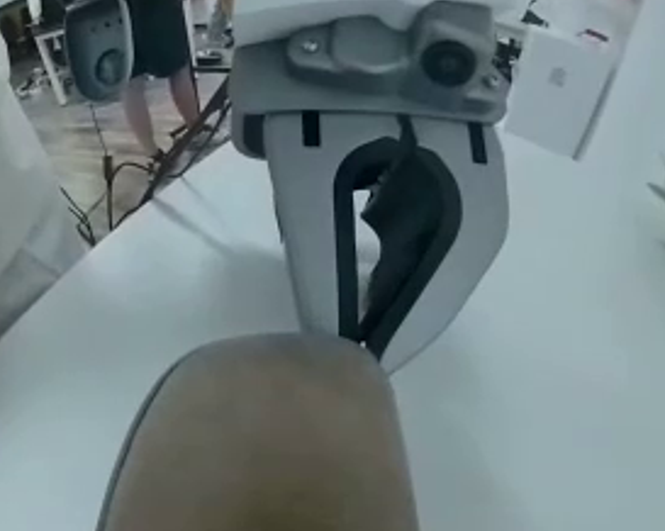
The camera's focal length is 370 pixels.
Prompt: How far into the scene is point (466, 183), counting from the camera?
Response: 14.2 cm

Prompt: I'm wondering how far point (466, 183) is from point (351, 123).
Response: 4.6 cm

Prompt: Okay, how far behind point (154, 478) does point (464, 295) sit?
Response: 6.7 cm

Prompt: point (351, 123) or point (278, 449) nearer to camera
Response: point (278, 449)

Prompt: What depth would a depth sensor at the camera report for point (427, 305)?
Response: 13.6 cm

Prompt: Give me the range from the camera to point (20, 473).
Response: 11.0 cm

Prompt: How distant is point (464, 295) from point (278, 449)?
Response: 9.2 cm

